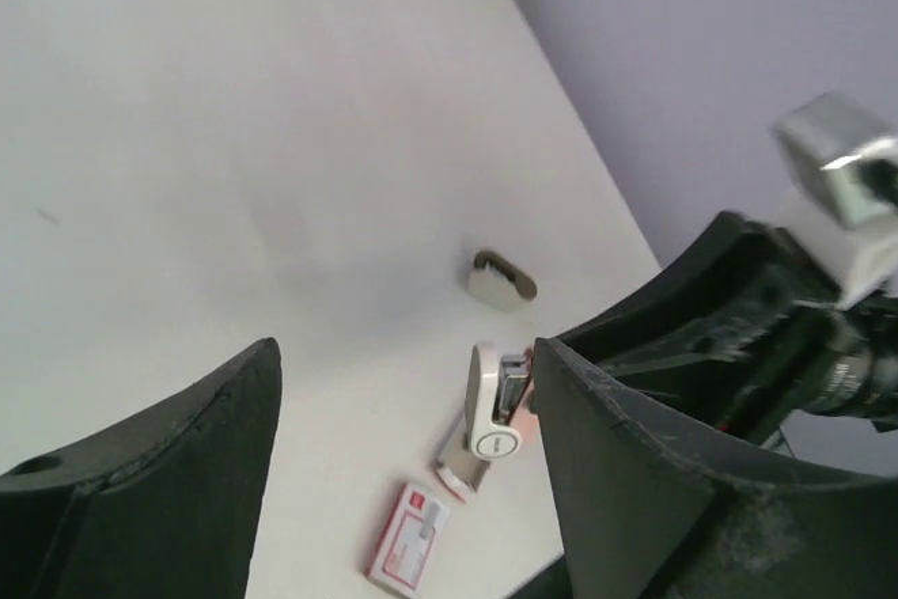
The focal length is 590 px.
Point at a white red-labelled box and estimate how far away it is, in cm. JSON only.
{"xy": [416, 522], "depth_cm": 39.9}
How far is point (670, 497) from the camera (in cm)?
7.1
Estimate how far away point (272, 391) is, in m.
0.136
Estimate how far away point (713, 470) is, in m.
0.066
